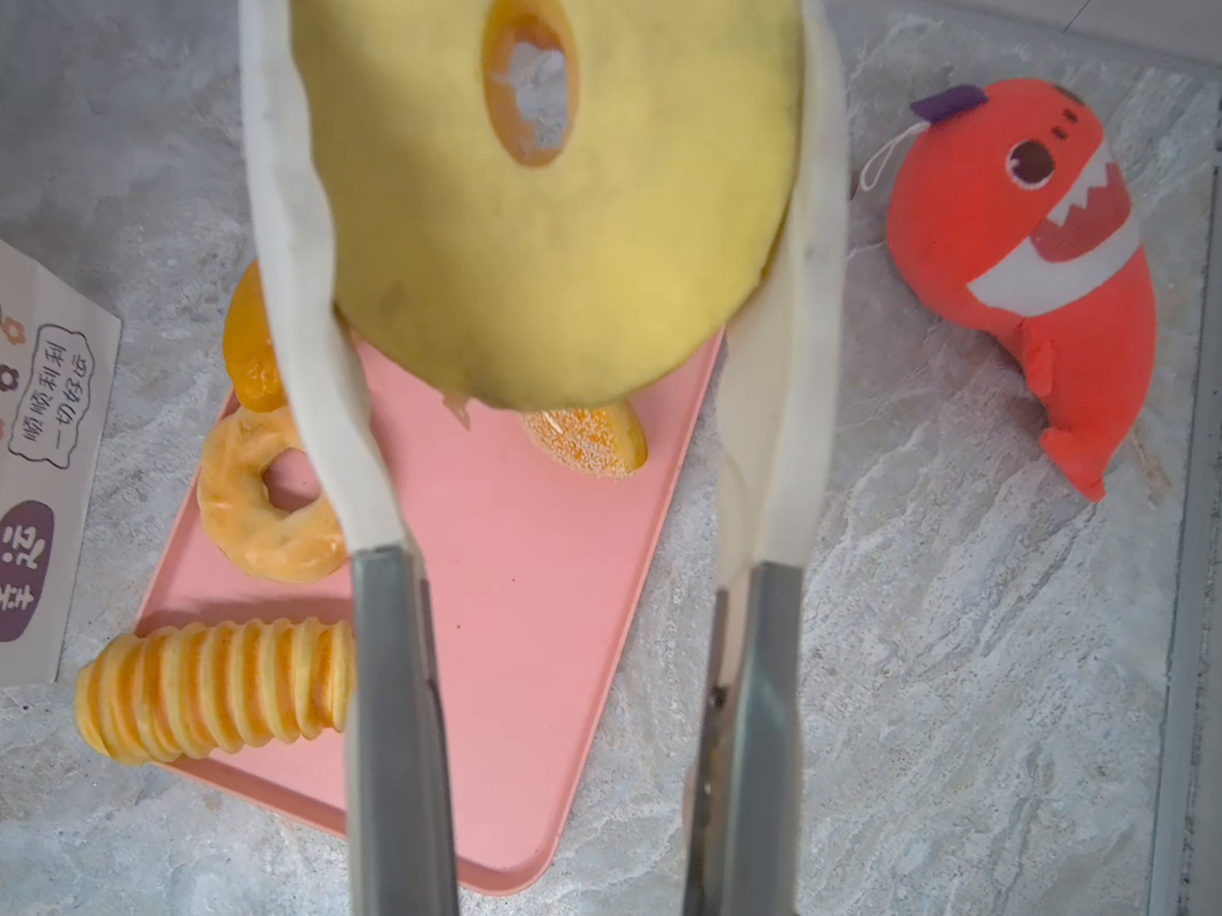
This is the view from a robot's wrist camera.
Considering only horizontal position, should the plush fish be moved right or left to be centred in the frame?
1) left
2) right
1
The pink tray seen at [538, 541] is the target. Which way does the orange oval loaf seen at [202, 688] have to move in the image to reach it, right or left?
1) left
2) right
2
When the orange oval loaf is moved to the plush fish, is the motion up or down in the image?
1) up
2) down
1
On screen, must the pink tray seen at [538, 541] move down or up to reach the plush fish?
1) down
2) up
2
